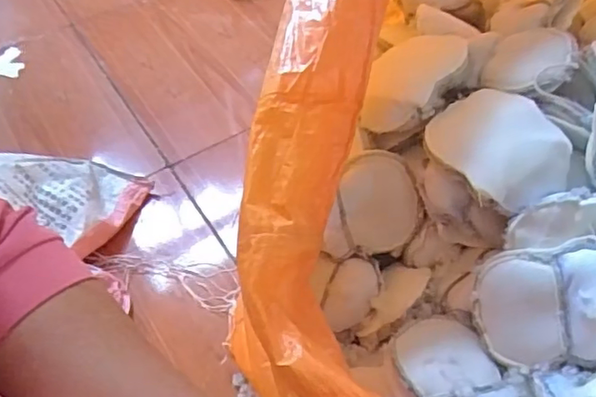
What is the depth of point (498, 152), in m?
0.715
